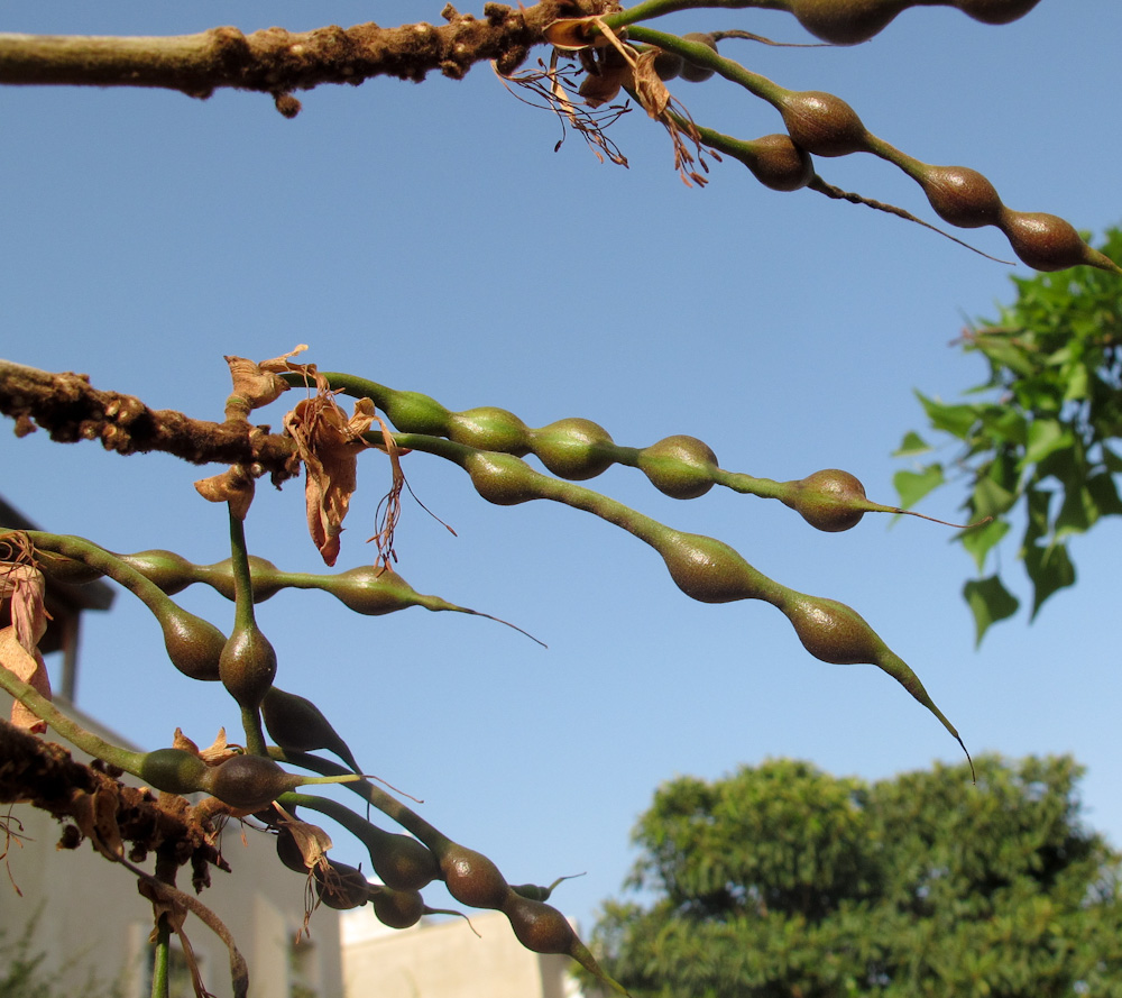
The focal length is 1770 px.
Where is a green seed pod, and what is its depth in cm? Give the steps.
Location: (709, 569)
Opposite edges: (658, 543), (765, 596)
Size in the image = sqrt((765 - 658)^2 + (596 - 543)^2) = 119 px
True size: about 2.4 cm
Depth = focal length * true size / size in the image = 1770 * 2.4 / 119 = 35.7 cm
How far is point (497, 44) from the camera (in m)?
0.33
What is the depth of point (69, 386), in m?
0.31
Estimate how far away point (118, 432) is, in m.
0.32
